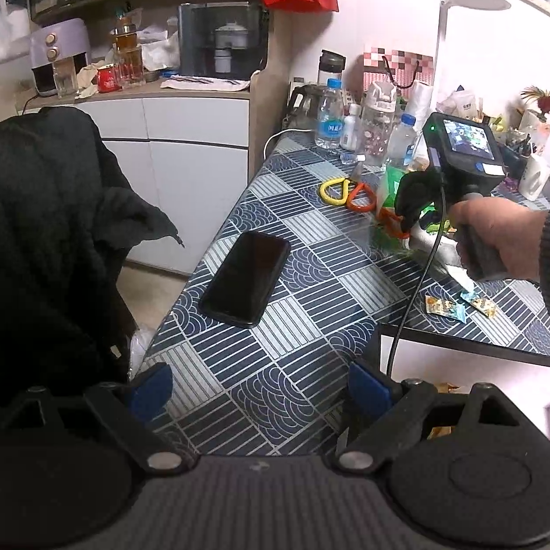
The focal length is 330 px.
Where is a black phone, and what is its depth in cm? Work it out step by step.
Location: (237, 294)
Opposite edges: (220, 266), (273, 289)
Apparent span = √((273 − 220)² + (289 − 266)²) = 58 px
Real span ≈ 7.7 cm
Distance from the camera = focal length × real span ÷ apparent span = 330 × 7.7 ÷ 58 = 43.8 cm
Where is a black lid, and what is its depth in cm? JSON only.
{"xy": [332, 62], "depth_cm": 70.9}
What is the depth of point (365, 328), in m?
0.390
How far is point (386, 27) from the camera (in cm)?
73.4
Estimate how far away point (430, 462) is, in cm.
5.4
